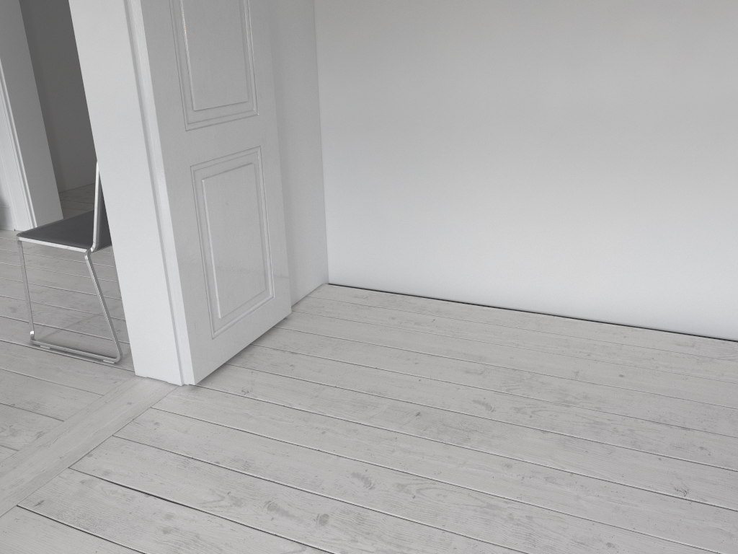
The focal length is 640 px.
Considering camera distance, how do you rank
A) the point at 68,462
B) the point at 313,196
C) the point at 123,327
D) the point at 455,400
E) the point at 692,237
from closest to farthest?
the point at 68,462 < the point at 455,400 < the point at 692,237 < the point at 123,327 < the point at 313,196

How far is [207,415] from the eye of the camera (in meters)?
2.10

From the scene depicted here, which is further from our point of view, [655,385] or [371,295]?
[371,295]

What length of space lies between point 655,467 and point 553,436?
288 millimetres

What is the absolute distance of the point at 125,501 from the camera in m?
1.72

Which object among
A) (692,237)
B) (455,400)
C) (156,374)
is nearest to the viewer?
(455,400)

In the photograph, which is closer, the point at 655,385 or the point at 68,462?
the point at 68,462

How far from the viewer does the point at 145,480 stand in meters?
1.80

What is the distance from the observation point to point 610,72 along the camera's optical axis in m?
2.41

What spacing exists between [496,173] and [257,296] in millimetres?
1125

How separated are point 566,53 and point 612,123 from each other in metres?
0.32

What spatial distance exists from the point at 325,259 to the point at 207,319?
40.0 inches

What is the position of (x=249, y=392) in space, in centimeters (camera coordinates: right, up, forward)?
(-42, -41, 224)

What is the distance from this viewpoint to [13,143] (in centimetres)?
400

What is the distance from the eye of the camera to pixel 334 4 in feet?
9.04

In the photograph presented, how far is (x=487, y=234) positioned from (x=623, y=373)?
2.79 feet

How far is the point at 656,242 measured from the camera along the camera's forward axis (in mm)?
2542

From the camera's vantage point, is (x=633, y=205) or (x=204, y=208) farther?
(x=633, y=205)

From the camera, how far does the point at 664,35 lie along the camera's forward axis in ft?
7.54

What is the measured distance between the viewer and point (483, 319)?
2.74m

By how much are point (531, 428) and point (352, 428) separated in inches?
21.9

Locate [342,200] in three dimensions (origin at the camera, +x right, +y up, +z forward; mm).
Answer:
(-126, 354, 3063)

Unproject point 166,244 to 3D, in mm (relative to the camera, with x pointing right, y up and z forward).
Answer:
(-655, 99, 2071)
